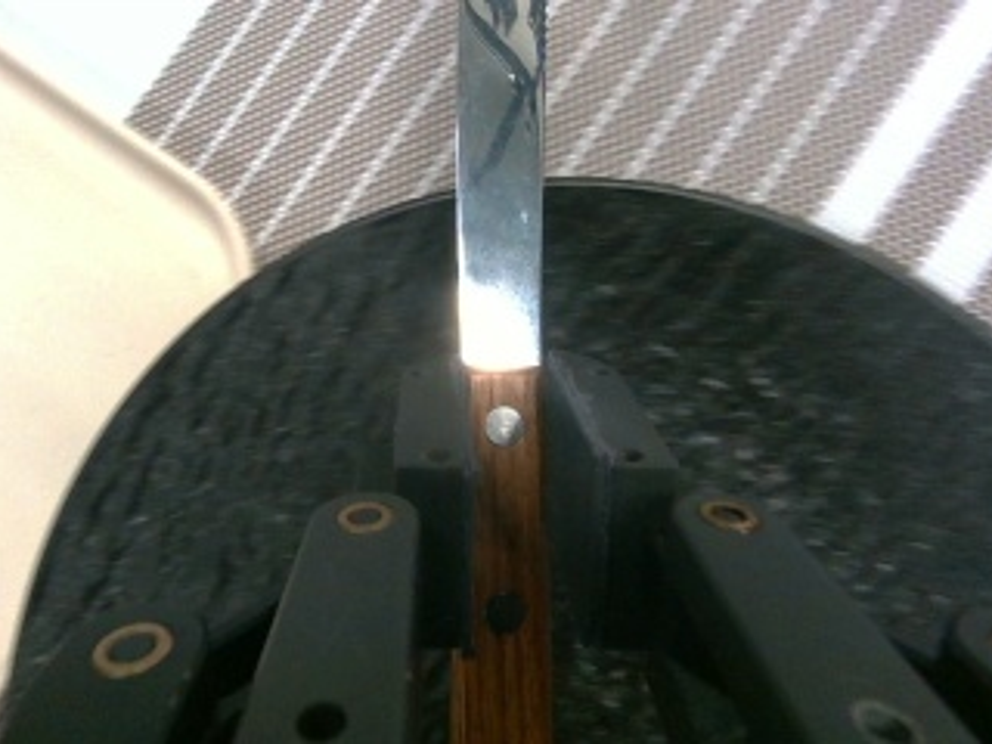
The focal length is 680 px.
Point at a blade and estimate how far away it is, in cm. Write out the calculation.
Pixel: (513, 237)
Endpoints: (456, 185), (540, 186)
Size in pixels = √((540 − 456)² + (186 − 185)²) = 84 px
Real size ≈ 1.2 cm
Distance from the camera = focal length × real size ÷ size in pixels = 680 × 1.2 ÷ 84 = 9.7 cm
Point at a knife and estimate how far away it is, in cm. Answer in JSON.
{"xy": [503, 668], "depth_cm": 9.2}
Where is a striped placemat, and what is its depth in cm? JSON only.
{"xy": [888, 116], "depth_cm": 14.3}
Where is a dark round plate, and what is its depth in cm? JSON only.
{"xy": [841, 404], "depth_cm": 12.0}
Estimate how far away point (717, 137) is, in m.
0.147
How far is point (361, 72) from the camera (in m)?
0.162
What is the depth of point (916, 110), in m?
0.142
